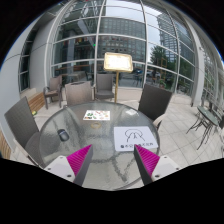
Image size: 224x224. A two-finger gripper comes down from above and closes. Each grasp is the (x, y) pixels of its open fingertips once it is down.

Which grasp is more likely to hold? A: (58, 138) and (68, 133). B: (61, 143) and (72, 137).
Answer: A

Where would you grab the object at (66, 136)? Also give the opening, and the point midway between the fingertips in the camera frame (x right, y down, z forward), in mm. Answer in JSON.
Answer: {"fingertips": [[58, 137], [68, 133]], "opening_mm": 81, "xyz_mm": [-315, 153, 485]}

